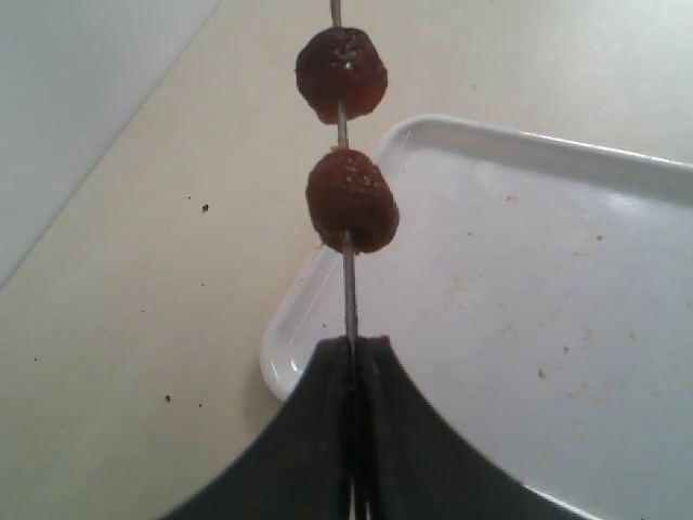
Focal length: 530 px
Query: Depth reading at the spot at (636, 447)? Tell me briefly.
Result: Somewhere near 22.1 centimeters.
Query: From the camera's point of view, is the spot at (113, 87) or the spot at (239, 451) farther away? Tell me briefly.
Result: The spot at (113, 87), it's more distant.
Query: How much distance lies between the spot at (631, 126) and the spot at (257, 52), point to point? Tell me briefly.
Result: Looks like 28.6 centimeters.
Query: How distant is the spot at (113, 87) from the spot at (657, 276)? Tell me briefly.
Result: About 38.2 centimeters.
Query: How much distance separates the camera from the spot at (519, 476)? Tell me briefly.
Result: Close to 22.4 centimeters.
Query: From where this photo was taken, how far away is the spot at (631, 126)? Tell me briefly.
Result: Estimated at 31.4 centimeters.
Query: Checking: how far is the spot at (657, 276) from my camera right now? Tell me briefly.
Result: I'd estimate 25.8 centimeters.
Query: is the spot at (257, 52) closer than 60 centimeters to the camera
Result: Yes
